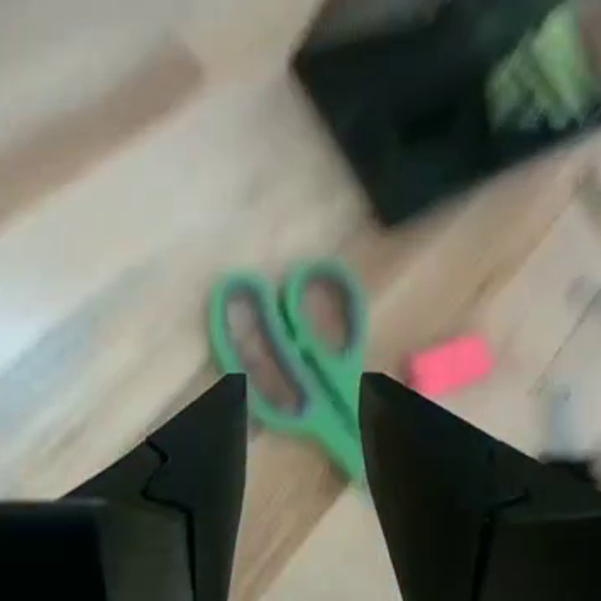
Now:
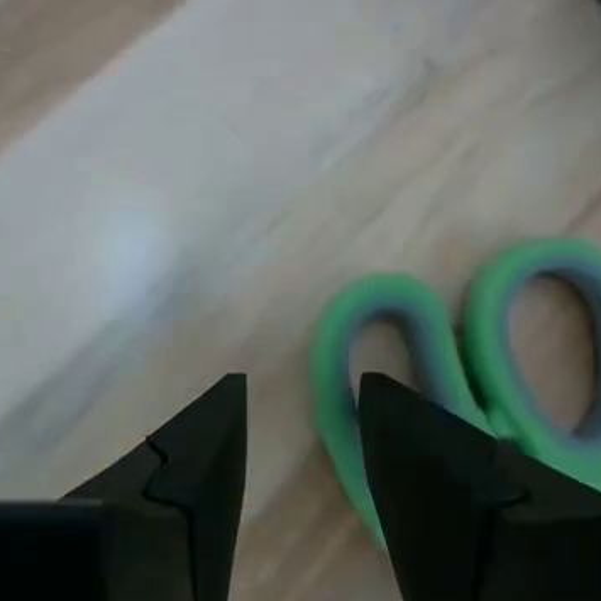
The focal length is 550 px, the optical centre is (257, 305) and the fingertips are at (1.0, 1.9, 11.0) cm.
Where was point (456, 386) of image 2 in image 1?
[283, 330]
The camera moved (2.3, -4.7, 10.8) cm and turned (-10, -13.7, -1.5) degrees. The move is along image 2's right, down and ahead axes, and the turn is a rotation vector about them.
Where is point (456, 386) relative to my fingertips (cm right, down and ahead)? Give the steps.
In image 1: (283, 330)
Lens distortion: small
Corrected for the turn = (283, 330) rotated by (10, 13.7, 1.5) degrees = (421, 235)
Disparity in y = 235 - 386 = -151 px
Pixels from centre = 235 - 305 = -70 px
Depth = (focal length * move down - pixels from centre * move ahead) / disparity = (550 * (-4.7) - (-70) * 10.8) / (-151) = (-2585 - (-756)) / (-151) = -1829 / (-151) = 12.1 cm
Right of the camera = (x - centre x) * depth / focal length = (456 - 257) * 12.1 / 550 = 4.4 cm
Down from the camera = (y - centre y) * depth / focal length = (386 - 305) * 12.1 / 550 = 1.8 cm
From the fingertips = (right, down, depth) - fingertips = (4.4, 1.8, 12.1) - (1.0, 1.9, 11.0) = (3.4, -0.1, 1.1) cm
Between the fingers? maybe
